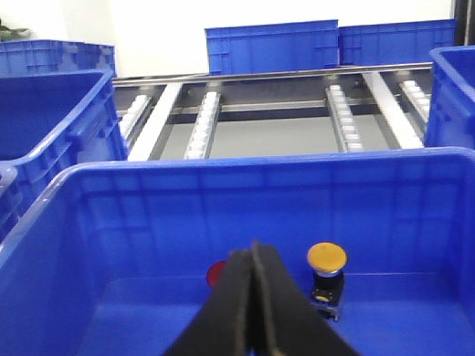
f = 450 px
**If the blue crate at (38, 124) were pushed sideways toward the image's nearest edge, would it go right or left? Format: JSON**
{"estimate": "left"}

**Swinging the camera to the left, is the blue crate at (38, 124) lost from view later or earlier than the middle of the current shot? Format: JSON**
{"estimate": "later"}

